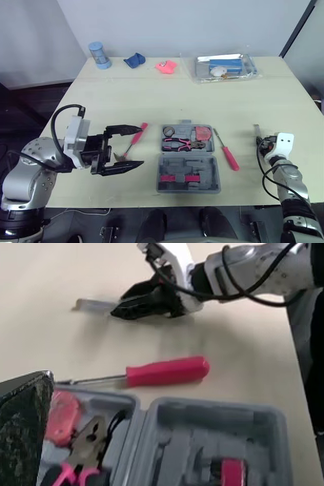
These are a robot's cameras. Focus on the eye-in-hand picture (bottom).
Query: closer to camera: point [218, 356] or point [185, 426]?
Result: point [185, 426]
Query: Point [218, 356] is how far from point [117, 401]? Roughly is fine. Write numbers in words.
Result: one hundred thirty-nine millimetres
Query: What's the camera-distance offset of point [289, 344] beyond point [310, 455]? Roughly is fine. Write numbers in words.
Result: one hundred thirty-one millimetres
Query: In this image, which is closer: point [212, 470] or point [117, 401]?
Result: point [212, 470]
Query: What distance is point [224, 451] from the camera at? Roughly is fine. Write numbers in words.
Result: three hundred thirty-two millimetres
